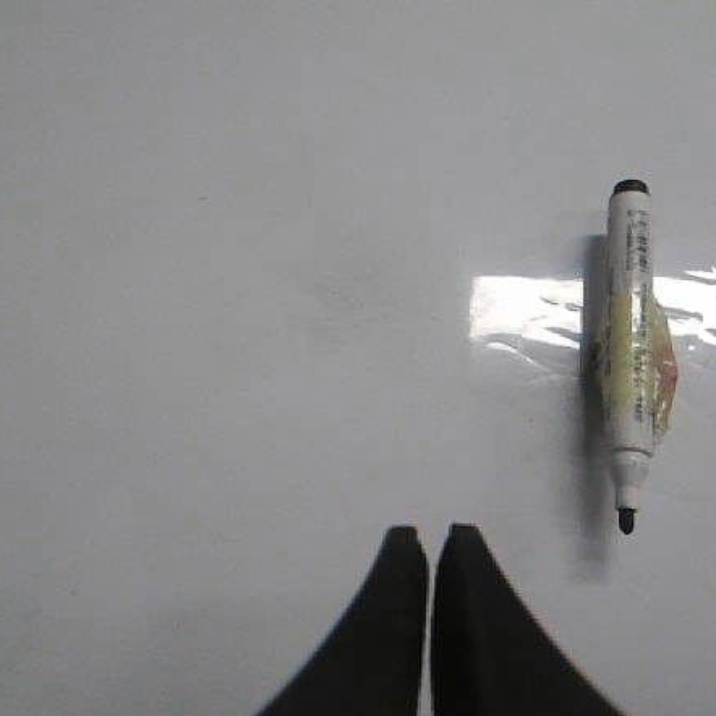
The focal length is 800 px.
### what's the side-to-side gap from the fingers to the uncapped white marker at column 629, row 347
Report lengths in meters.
0.067 meters to the right, more or less.

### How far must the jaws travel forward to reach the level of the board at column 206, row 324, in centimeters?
Still 17.8 centimeters.

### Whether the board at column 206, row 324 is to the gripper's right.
no

